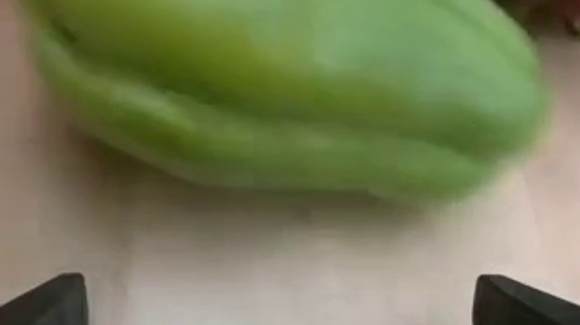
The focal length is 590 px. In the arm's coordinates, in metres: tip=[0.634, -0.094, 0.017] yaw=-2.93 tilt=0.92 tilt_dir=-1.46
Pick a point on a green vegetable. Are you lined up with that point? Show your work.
Green vegetable: pixel (273, 51)
Going straight down, the gripper lands at: (272, 321)
Gap right in the picture: about -0.007 m
Gap up in the picture: about 0.027 m
Picture right, in the arm's axes = (cos(yaw), sin(yaw)) = (cos(-2.93), sin(-2.93)) = (-0.978, -0.210)
Picture up, in the arm's axes = (-sin(yaw), cos(yaw)) = (0.210, -0.978)
Move = gap right * picture right + gap up * picture up = -0.007 * (-0.978, -0.210) + 0.027 * (0.210, -0.978) = (0.013, -0.025) m
New position = tip + move = (0.634, -0.094) + (0.013, -0.025) = (0.647, -0.119) m
Length of the move = sqrt(0.013^2 + (-0.025)^2) = 0.028 m
Lined up (within 0.02 m)? 0.028 >= 0.02, so no
